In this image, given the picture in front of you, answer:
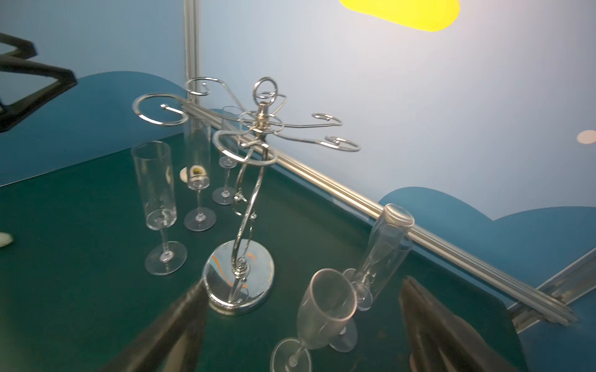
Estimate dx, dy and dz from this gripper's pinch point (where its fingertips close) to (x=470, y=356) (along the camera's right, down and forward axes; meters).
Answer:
(0.048, -0.003, -0.037)

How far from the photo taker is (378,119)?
1.825 ft

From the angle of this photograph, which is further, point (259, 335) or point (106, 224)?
point (106, 224)

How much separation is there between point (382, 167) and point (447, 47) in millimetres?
293

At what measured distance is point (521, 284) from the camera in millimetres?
507

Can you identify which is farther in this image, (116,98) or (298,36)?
(116,98)

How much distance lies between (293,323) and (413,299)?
1.252ft

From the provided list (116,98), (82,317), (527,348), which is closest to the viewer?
(82,317)

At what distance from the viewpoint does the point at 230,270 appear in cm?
41.6

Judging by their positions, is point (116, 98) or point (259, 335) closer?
point (259, 335)

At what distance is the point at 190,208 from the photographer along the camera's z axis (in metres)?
0.540

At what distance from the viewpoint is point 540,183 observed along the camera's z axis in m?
0.450

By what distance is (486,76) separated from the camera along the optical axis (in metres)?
0.429

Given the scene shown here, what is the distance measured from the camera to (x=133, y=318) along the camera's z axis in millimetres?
338

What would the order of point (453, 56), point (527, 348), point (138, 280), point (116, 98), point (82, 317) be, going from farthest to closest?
point (116, 98) > point (527, 348) > point (453, 56) > point (138, 280) > point (82, 317)

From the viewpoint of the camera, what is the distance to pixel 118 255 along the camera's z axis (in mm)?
408

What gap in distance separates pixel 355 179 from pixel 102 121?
0.780 m

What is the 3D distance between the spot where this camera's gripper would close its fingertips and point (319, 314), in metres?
0.152

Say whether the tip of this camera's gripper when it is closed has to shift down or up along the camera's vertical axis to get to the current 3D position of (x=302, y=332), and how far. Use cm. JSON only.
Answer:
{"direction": "down", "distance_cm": 13.3}

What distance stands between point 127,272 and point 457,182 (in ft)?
2.442

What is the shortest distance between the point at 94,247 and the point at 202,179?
236mm

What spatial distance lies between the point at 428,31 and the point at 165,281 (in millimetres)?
710

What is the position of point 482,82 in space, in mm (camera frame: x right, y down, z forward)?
(381, -170, 435)

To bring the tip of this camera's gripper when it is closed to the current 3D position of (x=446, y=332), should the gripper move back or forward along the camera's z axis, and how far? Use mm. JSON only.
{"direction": "back", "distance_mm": 29}

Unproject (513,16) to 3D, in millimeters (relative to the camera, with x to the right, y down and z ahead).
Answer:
(394, -263, 382)

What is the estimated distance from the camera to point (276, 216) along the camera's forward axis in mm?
593

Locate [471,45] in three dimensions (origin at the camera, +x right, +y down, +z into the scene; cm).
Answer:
(34.7, -23.6, 42.3)
